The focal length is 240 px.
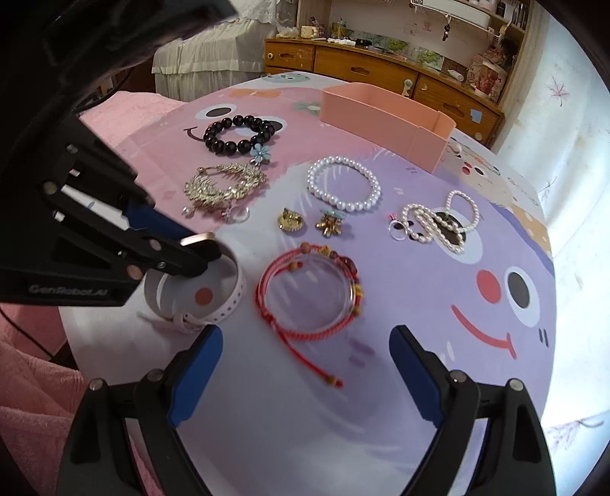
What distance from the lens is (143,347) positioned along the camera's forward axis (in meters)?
0.116

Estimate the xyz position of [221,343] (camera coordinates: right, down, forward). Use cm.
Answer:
(-4.4, 4.1, 10.9)

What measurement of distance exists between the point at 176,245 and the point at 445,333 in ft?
0.592

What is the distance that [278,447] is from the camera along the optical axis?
3.77 inches

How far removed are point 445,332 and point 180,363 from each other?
0.158 meters

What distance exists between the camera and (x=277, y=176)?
206mm

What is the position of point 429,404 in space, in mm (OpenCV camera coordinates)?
(45, 51, 65)

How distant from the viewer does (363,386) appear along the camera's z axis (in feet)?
0.384

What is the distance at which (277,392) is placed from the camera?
113 mm

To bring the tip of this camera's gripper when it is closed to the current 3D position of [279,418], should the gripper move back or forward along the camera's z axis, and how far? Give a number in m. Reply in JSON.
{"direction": "back", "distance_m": 0.024}

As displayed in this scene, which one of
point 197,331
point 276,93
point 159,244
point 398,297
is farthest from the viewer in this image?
point 276,93

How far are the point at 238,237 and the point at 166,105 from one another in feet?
2.997

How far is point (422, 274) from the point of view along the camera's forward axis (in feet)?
0.523

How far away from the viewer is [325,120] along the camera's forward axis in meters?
0.276

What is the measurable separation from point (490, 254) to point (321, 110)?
272mm

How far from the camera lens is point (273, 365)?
0.121 meters

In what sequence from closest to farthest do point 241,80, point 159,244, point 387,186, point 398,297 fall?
point 159,244
point 398,297
point 387,186
point 241,80

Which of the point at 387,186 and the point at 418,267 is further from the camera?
the point at 387,186

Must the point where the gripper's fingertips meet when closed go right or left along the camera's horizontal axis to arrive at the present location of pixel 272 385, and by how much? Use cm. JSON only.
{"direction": "left", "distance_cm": 2.0}

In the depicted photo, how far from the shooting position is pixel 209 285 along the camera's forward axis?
14.4cm

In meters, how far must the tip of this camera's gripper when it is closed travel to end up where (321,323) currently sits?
0.011

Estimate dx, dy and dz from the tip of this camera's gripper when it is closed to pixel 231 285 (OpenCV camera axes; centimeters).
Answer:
(-5.0, -2.2, 1.6)

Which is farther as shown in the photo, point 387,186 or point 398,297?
point 387,186

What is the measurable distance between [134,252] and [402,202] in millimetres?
210

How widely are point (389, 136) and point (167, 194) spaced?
25.3 centimetres

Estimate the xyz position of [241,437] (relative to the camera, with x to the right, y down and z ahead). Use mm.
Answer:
(-35, 95, 97)
